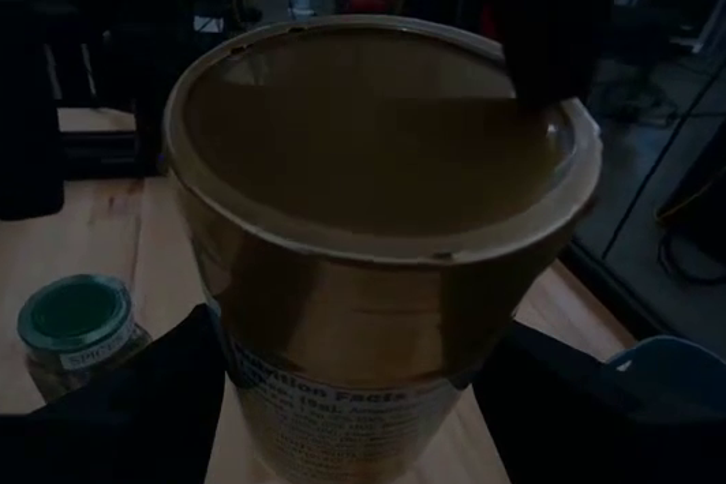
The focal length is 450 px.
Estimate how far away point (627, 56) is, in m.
2.847
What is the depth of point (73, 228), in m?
0.396
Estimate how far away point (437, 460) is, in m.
0.262
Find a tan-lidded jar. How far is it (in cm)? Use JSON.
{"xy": [377, 246], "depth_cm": 4.7}
